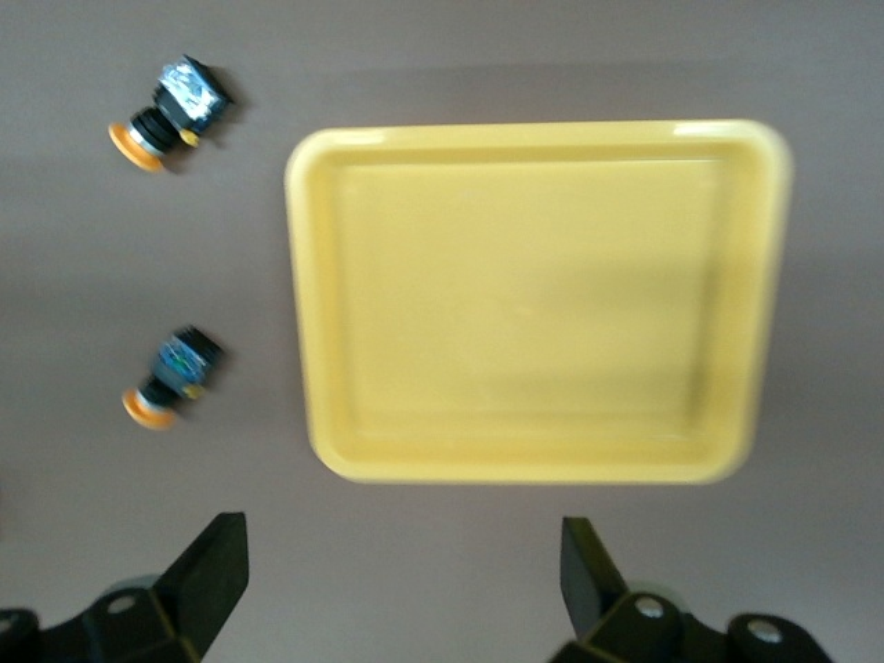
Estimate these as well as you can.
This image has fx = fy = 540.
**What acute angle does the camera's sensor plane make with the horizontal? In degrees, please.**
16 deg

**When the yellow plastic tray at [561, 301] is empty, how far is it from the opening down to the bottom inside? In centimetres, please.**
2.8cm

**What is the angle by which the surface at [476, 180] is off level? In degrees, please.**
2 deg

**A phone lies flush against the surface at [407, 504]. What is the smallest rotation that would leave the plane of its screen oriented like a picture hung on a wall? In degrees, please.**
90 deg

